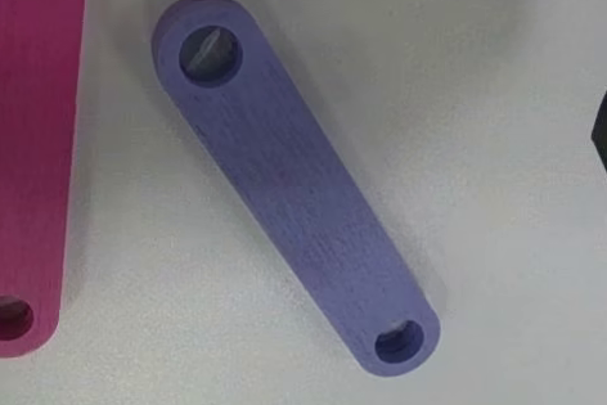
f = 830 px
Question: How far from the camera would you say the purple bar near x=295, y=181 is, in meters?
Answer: approximately 0.143 meters

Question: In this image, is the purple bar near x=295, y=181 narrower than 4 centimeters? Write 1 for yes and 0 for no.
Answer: 1

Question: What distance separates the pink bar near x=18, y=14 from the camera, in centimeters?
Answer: approximately 12.3 centimeters

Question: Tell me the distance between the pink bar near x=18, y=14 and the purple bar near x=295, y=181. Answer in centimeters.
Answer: approximately 5.4 centimeters

